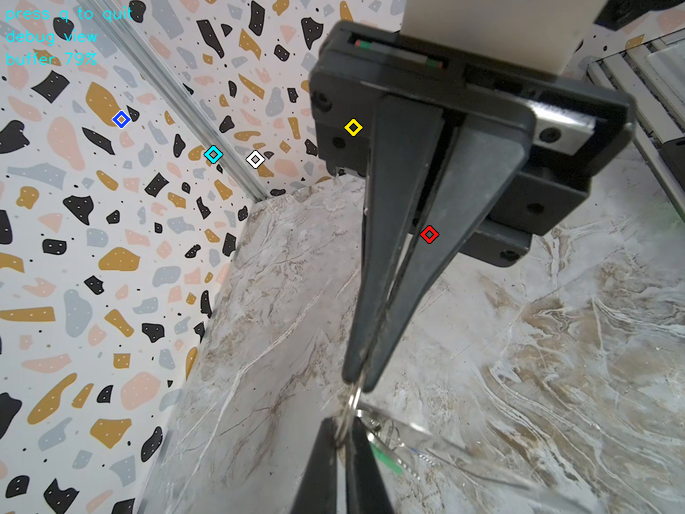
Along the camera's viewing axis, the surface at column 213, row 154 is 71.3 cm out.
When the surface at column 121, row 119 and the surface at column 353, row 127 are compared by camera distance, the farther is the surface at column 121, row 119.
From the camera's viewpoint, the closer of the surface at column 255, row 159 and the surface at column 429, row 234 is the surface at column 429, row 234.
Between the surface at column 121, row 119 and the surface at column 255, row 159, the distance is 27.8 cm.
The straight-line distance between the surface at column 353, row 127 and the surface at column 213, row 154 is 70.9 cm.
